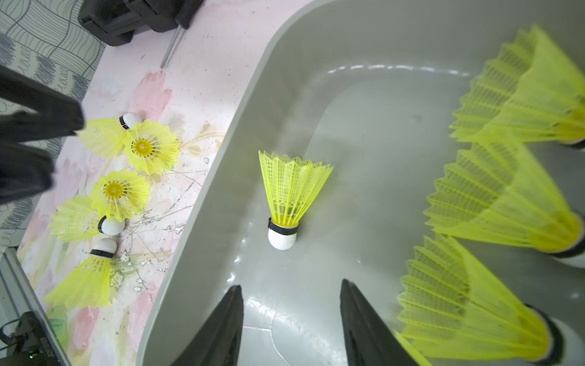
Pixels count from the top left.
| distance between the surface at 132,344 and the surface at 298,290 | 23.3 cm |
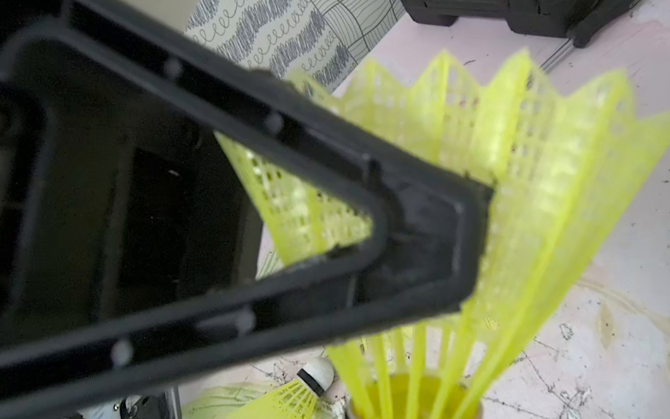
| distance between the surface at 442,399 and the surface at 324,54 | 59.2 cm |
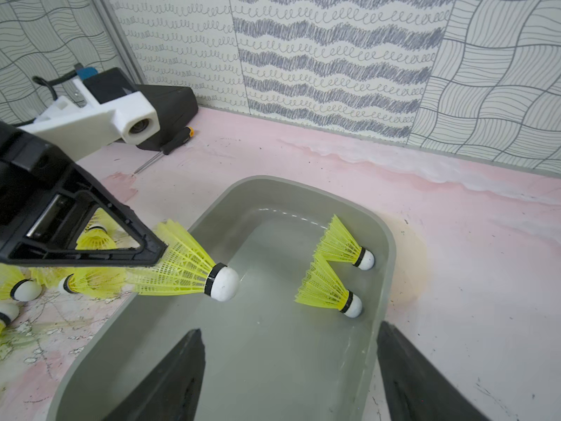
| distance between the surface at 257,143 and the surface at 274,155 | 6.1 cm |
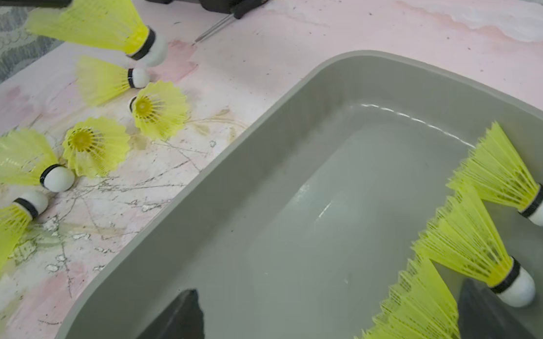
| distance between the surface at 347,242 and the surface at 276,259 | 6.2 cm |
